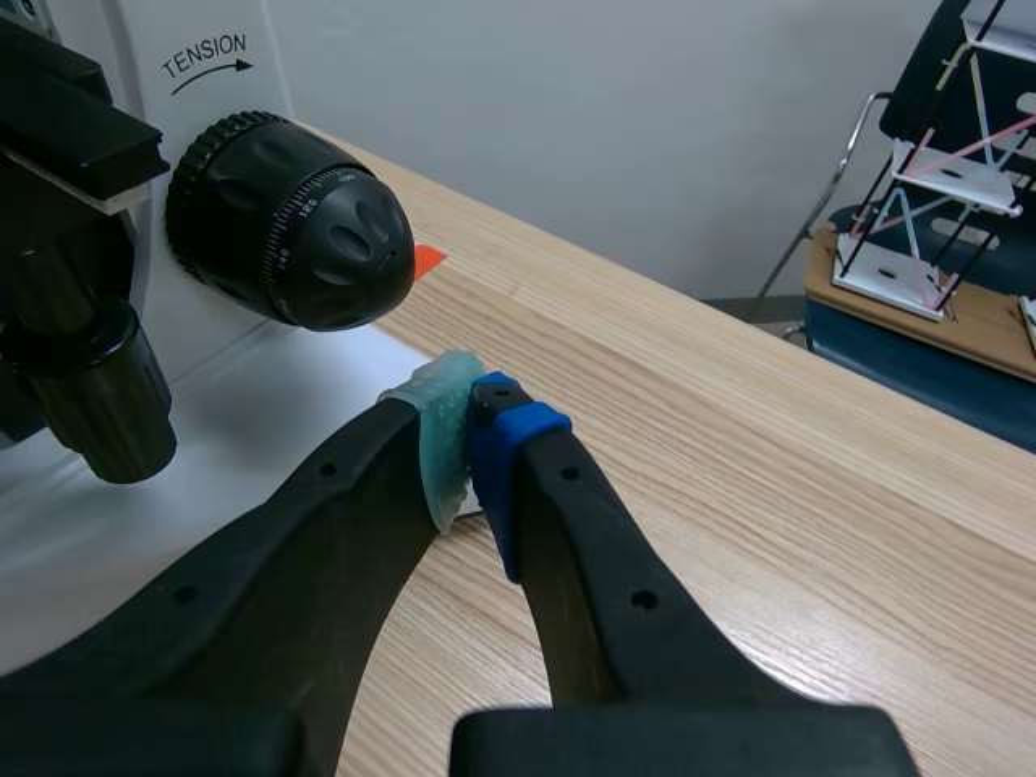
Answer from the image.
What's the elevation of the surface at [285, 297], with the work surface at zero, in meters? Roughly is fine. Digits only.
0.12

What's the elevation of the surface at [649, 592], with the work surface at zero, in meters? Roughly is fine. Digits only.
0.17

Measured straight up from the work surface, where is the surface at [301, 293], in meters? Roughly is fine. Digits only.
0.12

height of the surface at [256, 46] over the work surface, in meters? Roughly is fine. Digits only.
0.16

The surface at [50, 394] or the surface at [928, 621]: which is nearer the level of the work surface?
surface at [928, 621]

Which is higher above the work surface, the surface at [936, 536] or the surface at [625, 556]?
surface at [625, 556]

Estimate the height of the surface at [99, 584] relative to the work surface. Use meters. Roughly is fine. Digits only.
0.04

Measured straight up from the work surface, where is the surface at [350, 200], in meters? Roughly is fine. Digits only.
0.14

